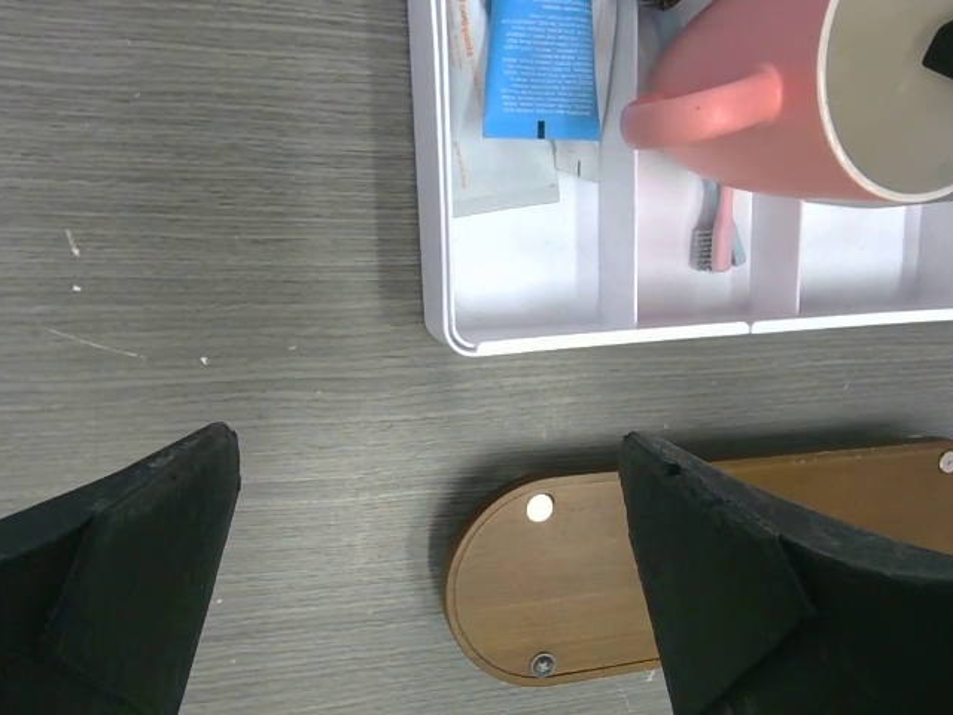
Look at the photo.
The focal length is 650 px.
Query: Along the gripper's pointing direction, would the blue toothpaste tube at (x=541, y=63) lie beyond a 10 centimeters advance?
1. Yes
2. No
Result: 1
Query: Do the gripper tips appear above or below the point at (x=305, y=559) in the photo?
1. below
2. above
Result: 2
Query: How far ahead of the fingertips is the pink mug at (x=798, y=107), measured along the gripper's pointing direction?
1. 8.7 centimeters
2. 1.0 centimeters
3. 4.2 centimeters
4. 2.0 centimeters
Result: 1
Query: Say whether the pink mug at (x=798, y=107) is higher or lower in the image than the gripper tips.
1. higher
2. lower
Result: 1
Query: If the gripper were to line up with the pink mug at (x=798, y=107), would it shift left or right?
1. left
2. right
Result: 2
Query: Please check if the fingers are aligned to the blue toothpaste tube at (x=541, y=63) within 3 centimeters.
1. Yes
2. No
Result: 2
